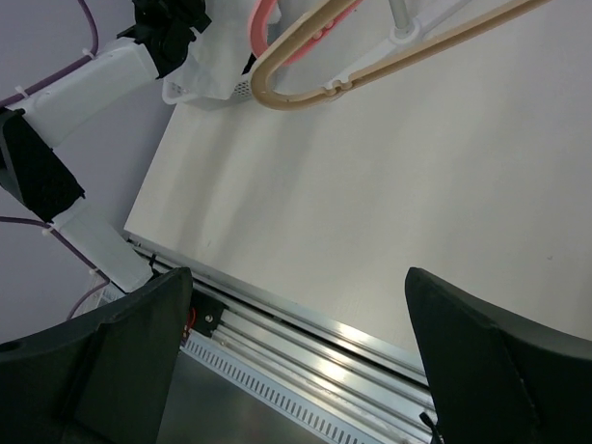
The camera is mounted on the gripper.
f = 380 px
The distance from the camera to the point at (122, 331) is 3.7 inches.
Between the point at (560, 52) and the point at (260, 138), the nearer to the camera turns out to be the point at (560, 52).
Depth-wise, of the point at (509, 228) and the point at (213, 338), the nearer is the point at (509, 228).
From the viewpoint of this photo, the point at (237, 98) is 32.9 inches away.
From the viewpoint of this photo, the point at (363, 26) is 29.5 inches away.
The straight-line distance between the point at (560, 52) and the point at (509, 228) is 11.2 inches.
